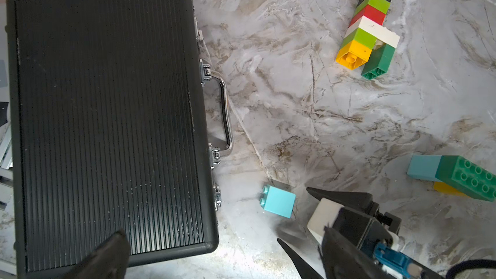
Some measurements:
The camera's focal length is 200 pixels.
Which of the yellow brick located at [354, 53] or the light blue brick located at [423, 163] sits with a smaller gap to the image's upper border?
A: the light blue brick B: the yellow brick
B
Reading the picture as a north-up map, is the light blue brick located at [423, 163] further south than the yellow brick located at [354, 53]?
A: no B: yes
B
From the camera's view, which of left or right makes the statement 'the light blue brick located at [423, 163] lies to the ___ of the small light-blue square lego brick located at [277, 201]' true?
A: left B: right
B
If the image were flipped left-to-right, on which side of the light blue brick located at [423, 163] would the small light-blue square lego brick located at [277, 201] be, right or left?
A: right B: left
A
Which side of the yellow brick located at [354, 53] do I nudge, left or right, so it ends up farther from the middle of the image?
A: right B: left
B
